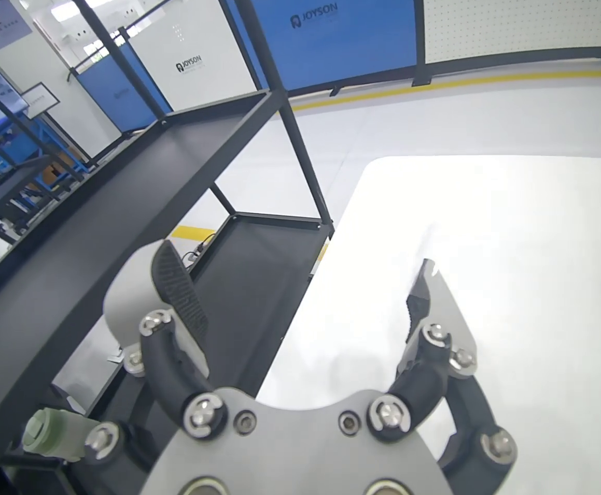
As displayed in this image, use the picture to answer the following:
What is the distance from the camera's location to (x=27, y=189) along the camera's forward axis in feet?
6.781

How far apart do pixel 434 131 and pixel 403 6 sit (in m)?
0.931

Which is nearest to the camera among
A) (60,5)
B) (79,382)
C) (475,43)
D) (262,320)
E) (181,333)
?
(181,333)

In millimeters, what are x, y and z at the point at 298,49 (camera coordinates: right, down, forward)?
(-20, -1659, 2022)

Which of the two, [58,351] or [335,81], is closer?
[58,351]

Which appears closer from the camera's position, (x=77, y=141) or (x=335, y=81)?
(x=335, y=81)

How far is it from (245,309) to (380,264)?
426mm

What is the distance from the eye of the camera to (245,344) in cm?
55.1

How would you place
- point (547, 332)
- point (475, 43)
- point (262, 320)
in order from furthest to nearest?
1. point (475, 43)
2. point (262, 320)
3. point (547, 332)

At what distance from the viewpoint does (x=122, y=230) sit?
33.4 cm

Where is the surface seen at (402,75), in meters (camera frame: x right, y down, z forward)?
(0.797, -1.354, 1.904)

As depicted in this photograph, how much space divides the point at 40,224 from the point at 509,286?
69.8cm

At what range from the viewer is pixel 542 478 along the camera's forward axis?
0.134 metres

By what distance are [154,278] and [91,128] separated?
4439mm

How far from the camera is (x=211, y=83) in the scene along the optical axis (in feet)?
8.294

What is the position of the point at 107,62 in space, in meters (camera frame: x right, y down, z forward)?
(-2.190, -2.096, 2.607)

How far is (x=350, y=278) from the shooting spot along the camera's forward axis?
0.904 feet

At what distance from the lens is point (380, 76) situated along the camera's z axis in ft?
6.470

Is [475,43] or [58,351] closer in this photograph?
[58,351]

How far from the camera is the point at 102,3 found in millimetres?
2618

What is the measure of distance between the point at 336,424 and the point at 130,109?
4112 millimetres

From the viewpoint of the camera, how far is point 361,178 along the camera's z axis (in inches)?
14.70

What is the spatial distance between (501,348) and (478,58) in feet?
7.372
